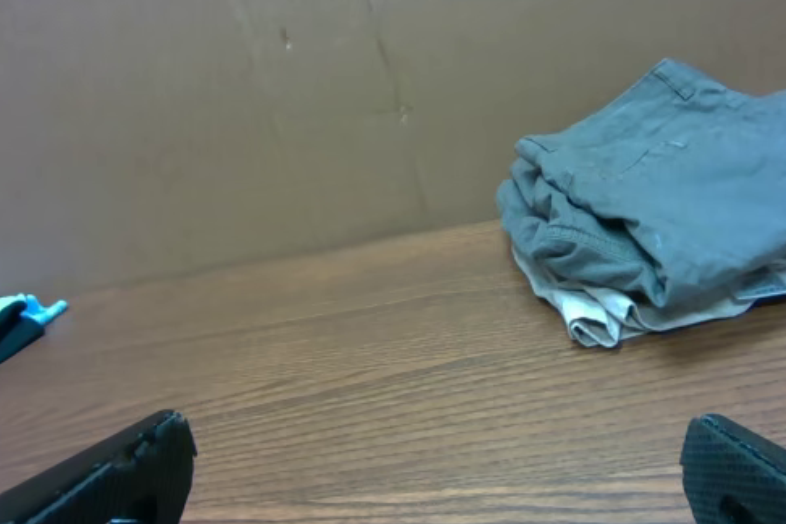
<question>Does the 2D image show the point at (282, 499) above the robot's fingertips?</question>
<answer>no</answer>
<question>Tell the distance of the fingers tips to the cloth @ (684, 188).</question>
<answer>14.1 inches</answer>
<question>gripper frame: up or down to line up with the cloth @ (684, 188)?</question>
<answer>down</answer>
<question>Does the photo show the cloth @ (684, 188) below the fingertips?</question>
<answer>no</answer>
